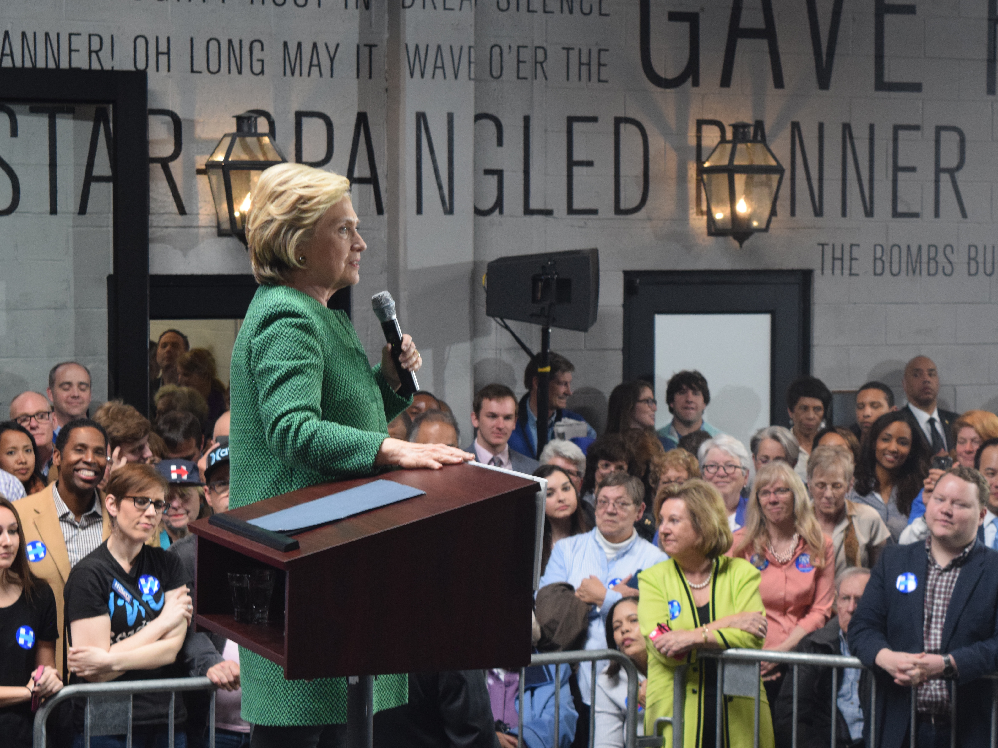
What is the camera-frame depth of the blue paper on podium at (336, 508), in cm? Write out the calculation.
Opposite edges: (248, 521), (425, 493)
True span parallel to the image plane ≈ 19.8 cm
Span in pixels = √((425 − 248)² + (521 − 493)²) = 179 px
Focal length ≈ 2540 px
Depth = focal length × true span / span in pixels = 2540 × 19.8 / 179 = 281.0 cm
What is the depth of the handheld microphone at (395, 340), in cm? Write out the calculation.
Opposite edges: (379, 292), (410, 396)
True span parallel to the image plane ≈ 14.7 cm
Span in pixels = √((410 − 379)² + (396 − 292)²) = 109 px
Depth = focal length × true span / span in pixels = 2540 × 14.7 / 109 = 342.6 cm
